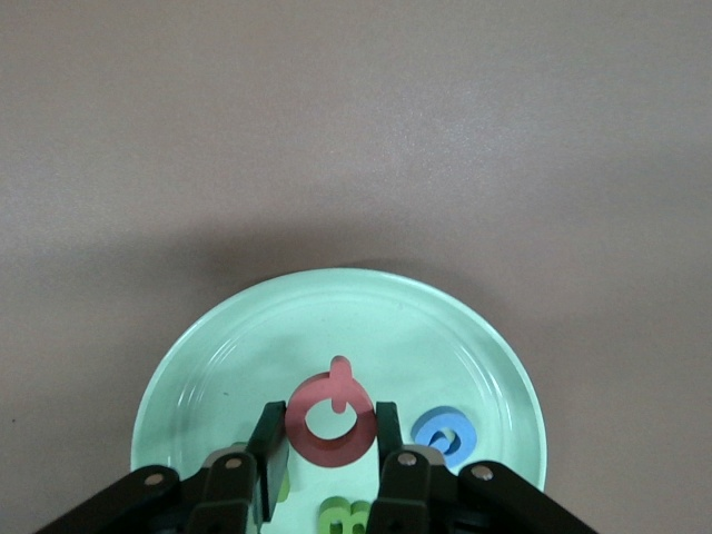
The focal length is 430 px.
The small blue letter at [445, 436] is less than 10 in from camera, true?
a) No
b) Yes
b) Yes

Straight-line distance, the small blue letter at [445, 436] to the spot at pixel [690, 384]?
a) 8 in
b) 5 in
b) 5 in

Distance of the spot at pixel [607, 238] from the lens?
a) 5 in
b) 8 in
b) 8 in

